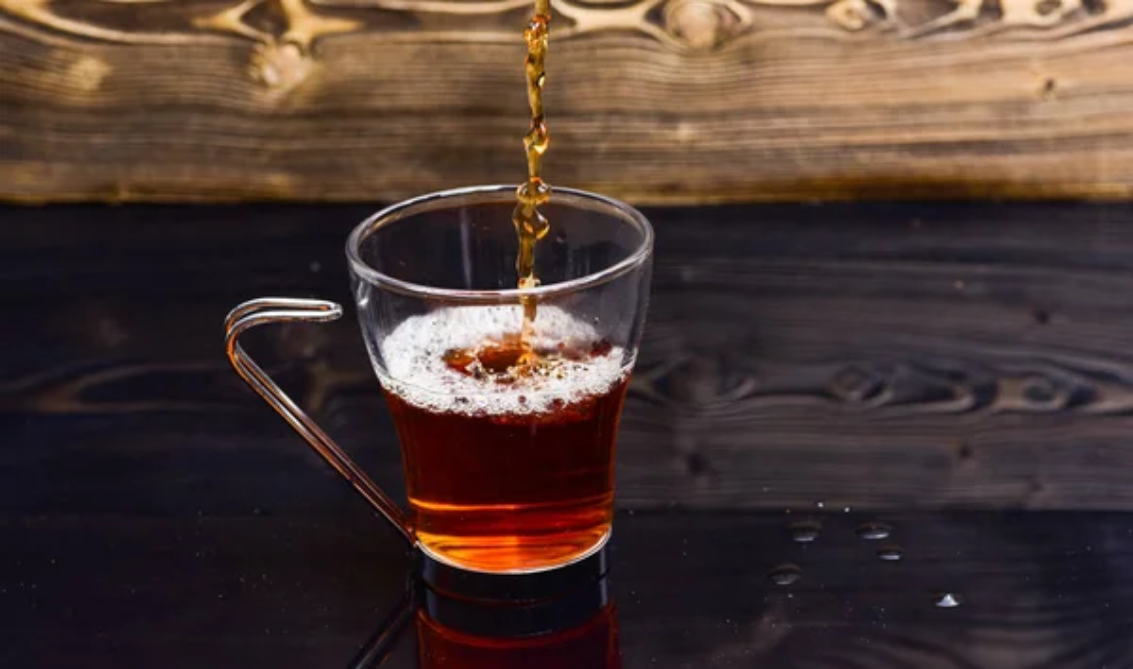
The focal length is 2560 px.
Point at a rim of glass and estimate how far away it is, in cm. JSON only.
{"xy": [478, 199], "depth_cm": 72.3}
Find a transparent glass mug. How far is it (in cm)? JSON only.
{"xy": [467, 382], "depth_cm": 67.9}
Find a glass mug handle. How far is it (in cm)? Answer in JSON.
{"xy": [289, 407], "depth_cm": 69.7}
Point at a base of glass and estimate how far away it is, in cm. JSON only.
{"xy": [516, 577], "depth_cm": 70.5}
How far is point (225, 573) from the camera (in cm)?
72.7
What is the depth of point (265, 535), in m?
0.744
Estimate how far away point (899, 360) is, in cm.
84.2
